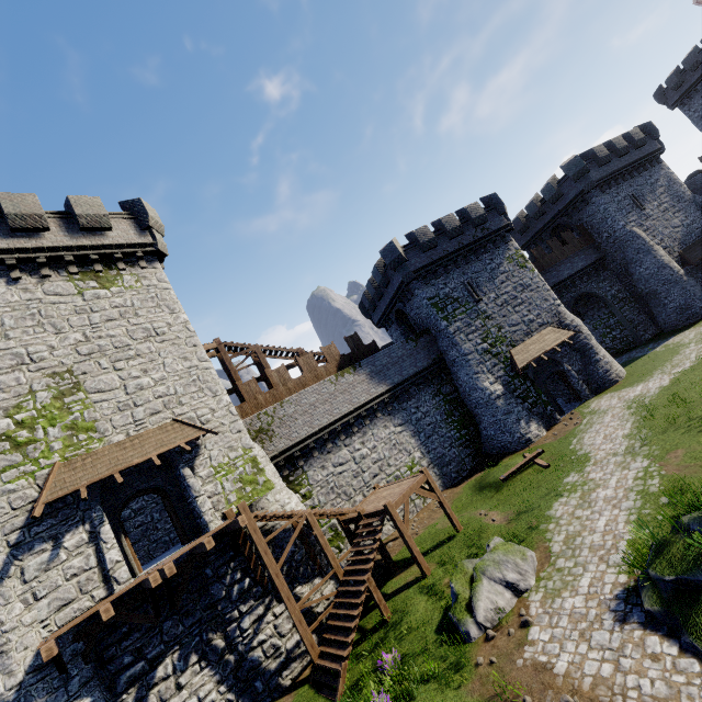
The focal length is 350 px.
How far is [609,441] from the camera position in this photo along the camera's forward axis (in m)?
17.3

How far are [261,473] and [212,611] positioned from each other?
212 inches

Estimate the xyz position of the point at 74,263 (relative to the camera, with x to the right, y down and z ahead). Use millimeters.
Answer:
(-12921, -4068, 16375)

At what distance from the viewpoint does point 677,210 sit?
3206 cm

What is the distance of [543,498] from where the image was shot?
50.9 feet

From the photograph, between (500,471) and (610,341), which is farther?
(610,341)

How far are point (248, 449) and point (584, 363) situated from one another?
24.4 metres

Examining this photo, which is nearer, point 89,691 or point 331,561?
point 89,691

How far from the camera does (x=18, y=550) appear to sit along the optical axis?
1126 cm

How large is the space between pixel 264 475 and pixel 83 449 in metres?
7.28

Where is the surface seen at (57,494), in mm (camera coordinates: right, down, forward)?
(-9907, 4833, 11852)

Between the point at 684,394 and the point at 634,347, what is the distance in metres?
18.0

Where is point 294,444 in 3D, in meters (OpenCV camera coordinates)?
(-3.24, 5.38, 20.12)

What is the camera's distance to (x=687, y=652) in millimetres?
6980

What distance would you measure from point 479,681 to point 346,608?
5.69m

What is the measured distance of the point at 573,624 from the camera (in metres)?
8.98

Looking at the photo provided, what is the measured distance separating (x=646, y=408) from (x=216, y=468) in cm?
2151

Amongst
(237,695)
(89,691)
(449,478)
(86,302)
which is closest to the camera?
(89,691)

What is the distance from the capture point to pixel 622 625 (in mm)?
8234

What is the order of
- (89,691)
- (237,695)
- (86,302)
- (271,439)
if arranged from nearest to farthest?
(89,691) → (237,695) → (86,302) → (271,439)

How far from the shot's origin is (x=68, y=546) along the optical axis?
11.9 m

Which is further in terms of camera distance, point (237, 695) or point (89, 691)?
point (237, 695)

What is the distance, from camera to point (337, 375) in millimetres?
22844
